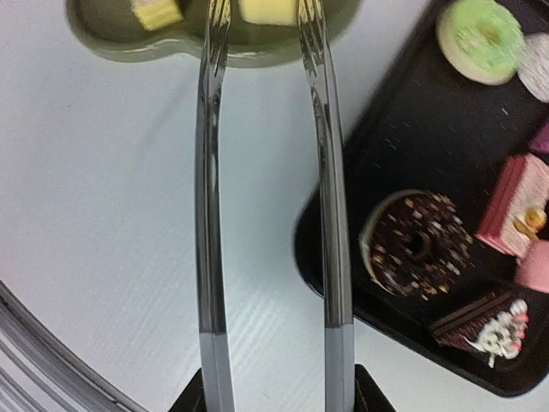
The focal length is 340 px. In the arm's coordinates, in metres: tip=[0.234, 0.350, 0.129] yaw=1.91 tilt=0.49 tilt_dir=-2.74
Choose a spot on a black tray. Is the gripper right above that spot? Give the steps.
Black tray: at (438, 132)
Where the gripper would land: (288, 291)
Error right in the image ≈ 0.108 m
Error up in the image ≈ 0.107 m
Image right, in the arm's axes = (cos(yaw), sin(yaw)) = (cos(1.91), sin(1.91)) = (-0.333, 0.943)
Image up, in the arm's axes = (-sin(yaw), cos(yaw)) = (-0.943, -0.333)
Move = error right × image right + error up × image up = 0.108 × (-0.333, 0.943) + 0.107 × (-0.943, -0.333) = (-0.137, 0.066) m
Goal = tip + move = (0.234, 0.350) + (-0.137, 0.066) = (0.097, 0.416) m
Distance to move = √((-0.137)² + 0.066²) = 0.152 m
Lined up (within 0.02 m)? 0.152 ≥ 0.02, so no
